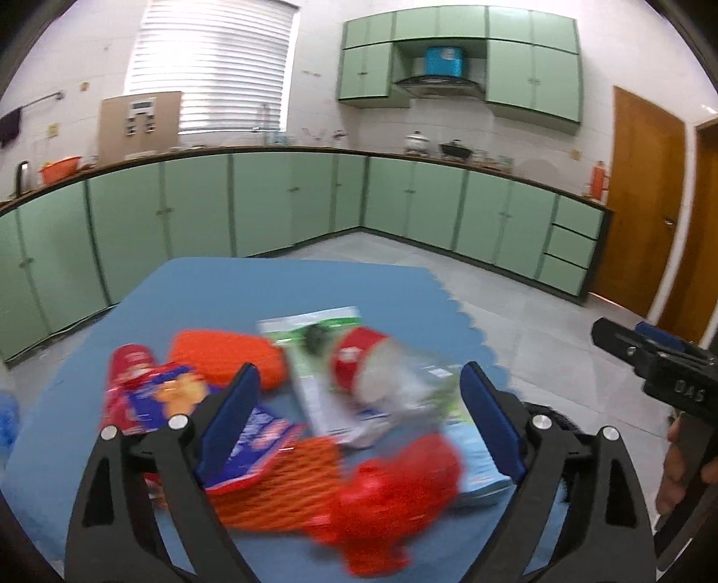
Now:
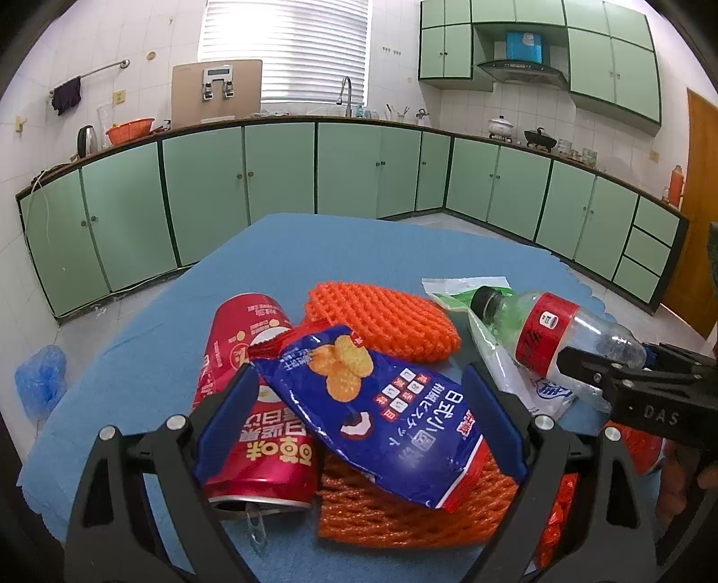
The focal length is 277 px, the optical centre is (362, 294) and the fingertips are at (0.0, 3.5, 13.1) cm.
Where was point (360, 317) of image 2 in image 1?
[204, 357]
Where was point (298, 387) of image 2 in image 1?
[144, 411]
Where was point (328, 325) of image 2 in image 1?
[176, 365]
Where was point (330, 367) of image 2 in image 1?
[170, 396]
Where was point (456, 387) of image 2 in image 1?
[271, 411]
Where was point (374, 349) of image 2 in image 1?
[213, 383]
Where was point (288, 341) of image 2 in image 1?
[145, 379]
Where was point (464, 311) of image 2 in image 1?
[290, 345]
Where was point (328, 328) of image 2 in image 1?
[175, 368]
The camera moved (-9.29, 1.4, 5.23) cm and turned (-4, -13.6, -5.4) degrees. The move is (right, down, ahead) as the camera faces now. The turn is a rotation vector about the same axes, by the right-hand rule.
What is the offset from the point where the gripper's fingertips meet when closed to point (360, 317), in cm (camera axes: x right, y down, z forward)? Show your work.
Match in image 1: (204, 357)
Lens distortion: too large to triangulate
Depth by eye ≈ 19.9 cm
Right of the camera = (x - centre x) * depth / focal length = (360 - 362) * 19.9 / 277 = -0.1 cm
Down from the camera = (y - centre y) * depth / focal length = (317 - 294) * 19.9 / 277 = 1.7 cm
From the fingertips = (right, down, depth) - fingertips = (-0.1, 1.7, 19.9) - (0.0, 3.5, 13.1) = (-0.1, -1.8, 6.8) cm
Between the fingers? no
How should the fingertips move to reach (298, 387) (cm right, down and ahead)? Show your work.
Match in image 1: (144, 411)
Lens distortion: too large to triangulate
Depth by eye ≈ 12.5 cm
Right of the camera ≈ -3.1 cm
Down from the camera ≈ 4.4 cm
From the fingertips = (right, down, depth) - fingertips = (-3.1, 4.4, 12.5) - (0.0, 3.5, 13.1) = (-3.1, 0.9, -0.6) cm
Between the fingers? maybe
